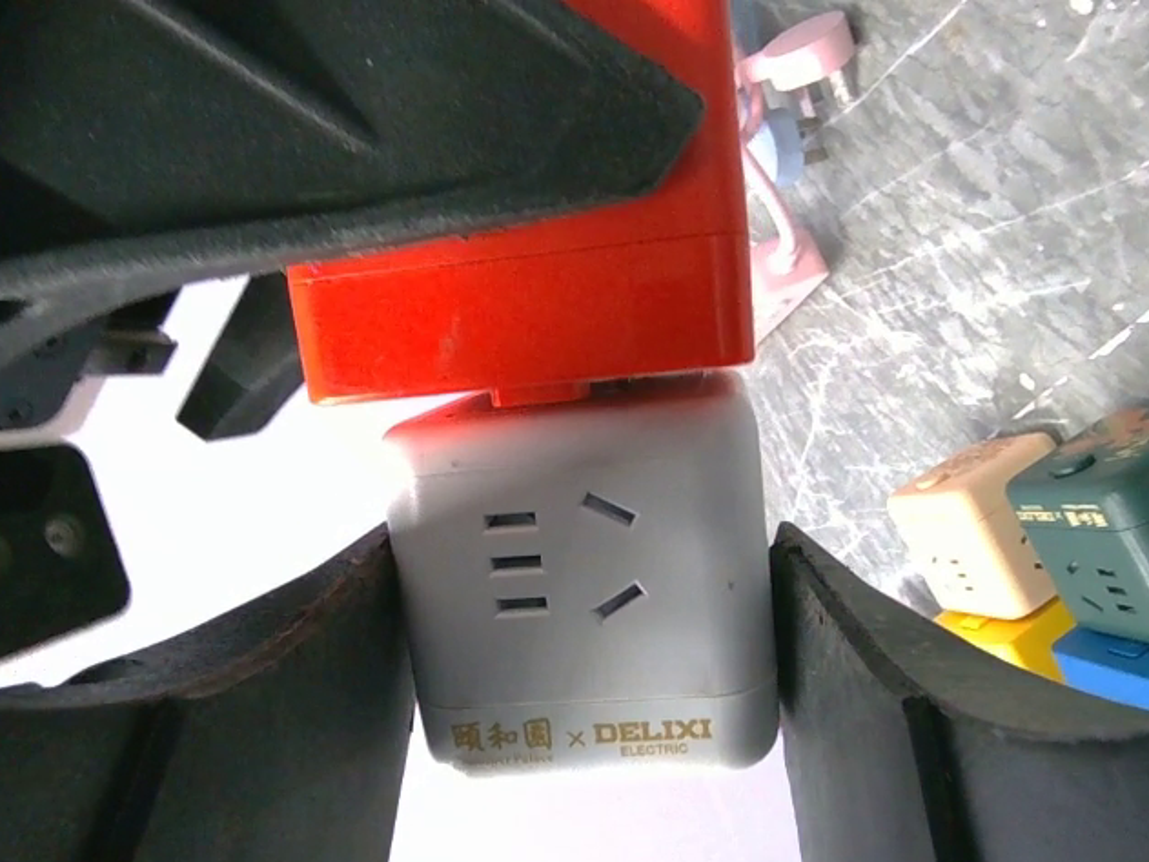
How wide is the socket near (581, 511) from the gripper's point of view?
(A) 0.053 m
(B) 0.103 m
A
